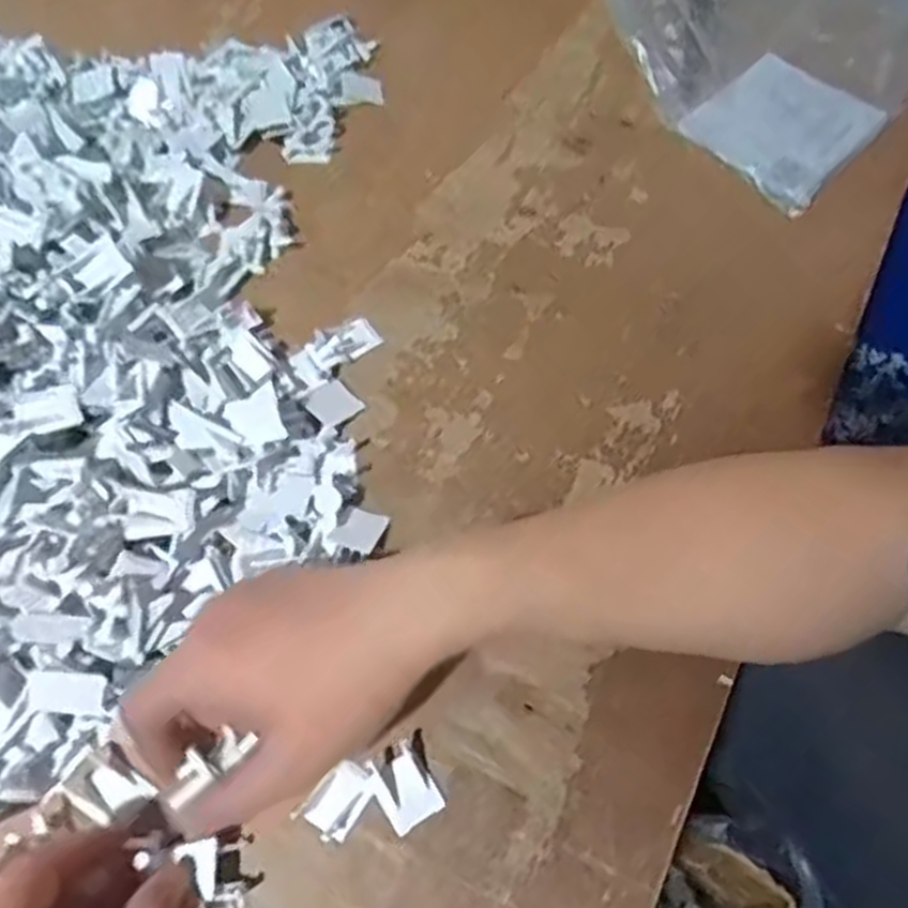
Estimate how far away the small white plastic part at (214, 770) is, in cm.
36.6
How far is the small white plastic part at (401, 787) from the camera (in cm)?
38.0
